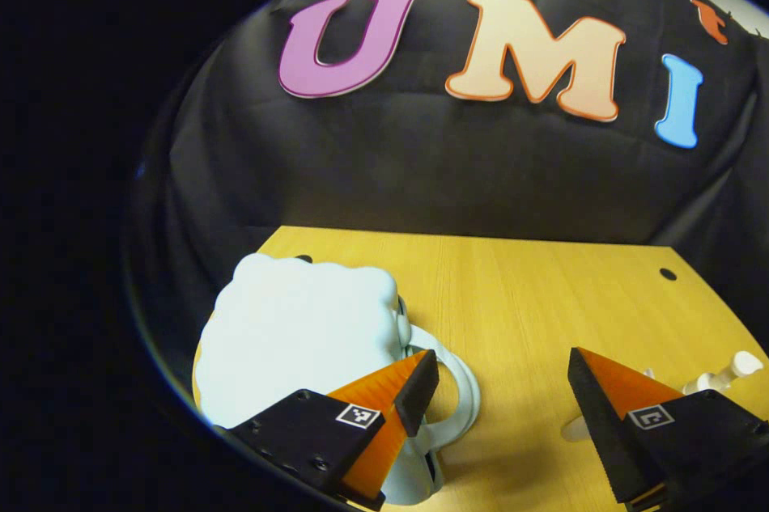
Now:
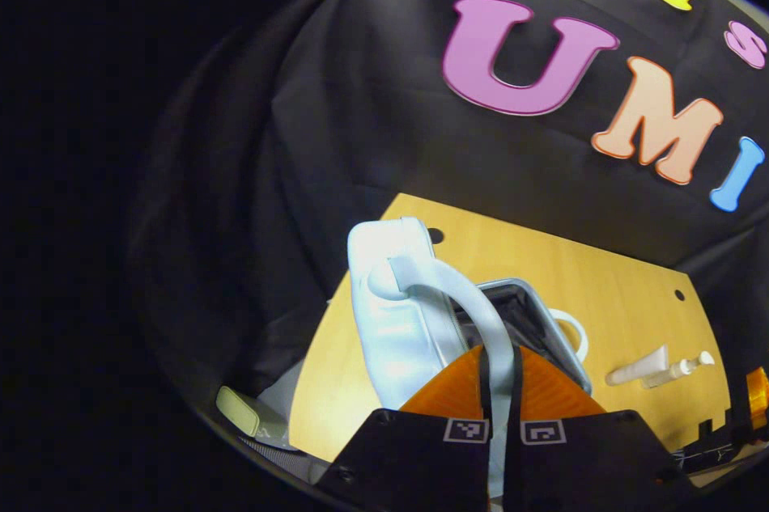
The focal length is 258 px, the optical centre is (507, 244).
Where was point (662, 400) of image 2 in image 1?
hidden
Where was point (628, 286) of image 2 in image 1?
[590, 284]
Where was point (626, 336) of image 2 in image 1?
[597, 334]
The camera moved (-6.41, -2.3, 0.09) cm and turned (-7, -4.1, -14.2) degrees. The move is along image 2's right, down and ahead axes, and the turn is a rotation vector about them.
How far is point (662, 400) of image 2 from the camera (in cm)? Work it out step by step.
Match in image 1: hidden, so can't triangulate
Depth by eye ≈ 26.8 cm
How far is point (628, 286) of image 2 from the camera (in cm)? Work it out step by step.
Match in image 1: (590, 284)
Lens distortion: too large to triangulate
Depth by eye ≈ 44.0 cm
